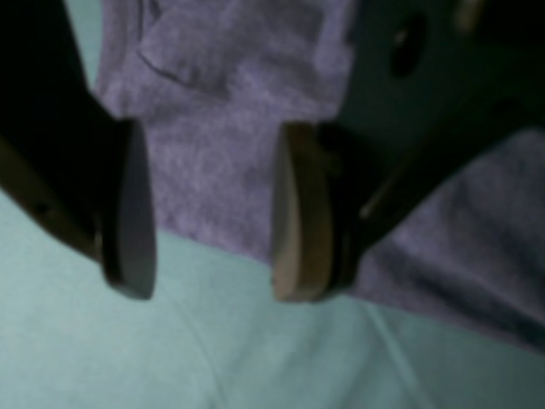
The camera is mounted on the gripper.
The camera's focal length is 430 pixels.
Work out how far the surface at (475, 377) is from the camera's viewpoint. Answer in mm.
The scene depth at the surface at (475, 377) is 279 millimetres.

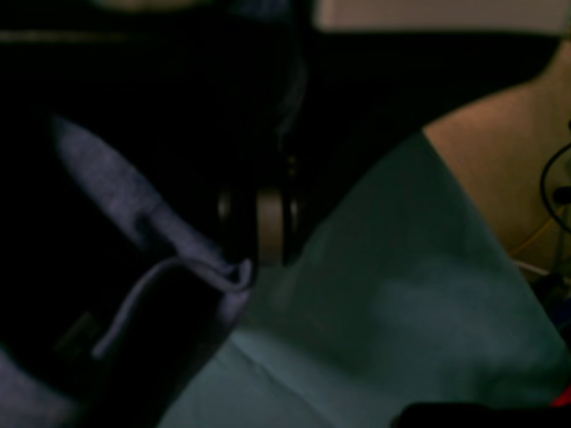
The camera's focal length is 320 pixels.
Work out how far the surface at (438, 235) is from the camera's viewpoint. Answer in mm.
The scene depth at the surface at (438, 235) is 238 millimetres.

